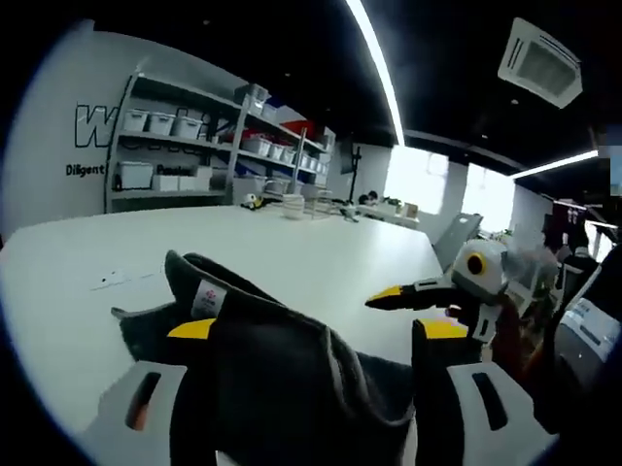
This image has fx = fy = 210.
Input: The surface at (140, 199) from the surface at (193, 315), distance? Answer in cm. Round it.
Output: 256 cm
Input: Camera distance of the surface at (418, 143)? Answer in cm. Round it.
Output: 537 cm
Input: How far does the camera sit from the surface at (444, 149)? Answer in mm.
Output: 5005 mm
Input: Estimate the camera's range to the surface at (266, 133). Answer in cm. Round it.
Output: 352 cm
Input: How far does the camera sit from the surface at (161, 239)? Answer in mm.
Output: 476 mm
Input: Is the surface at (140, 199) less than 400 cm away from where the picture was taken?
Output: Yes
